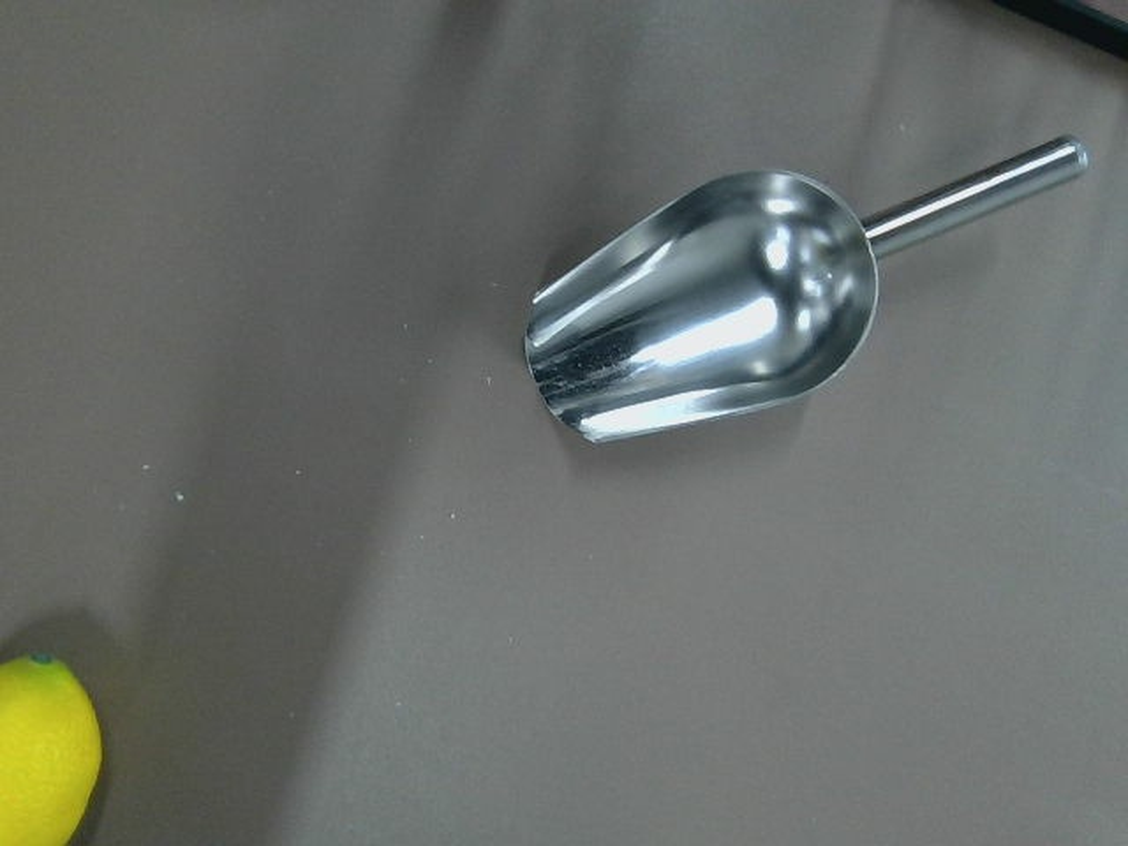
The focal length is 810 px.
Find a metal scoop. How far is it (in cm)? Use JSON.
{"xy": [730, 300], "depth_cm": 34.8}
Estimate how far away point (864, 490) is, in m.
0.375
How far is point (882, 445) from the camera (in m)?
0.376
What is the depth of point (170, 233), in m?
0.353
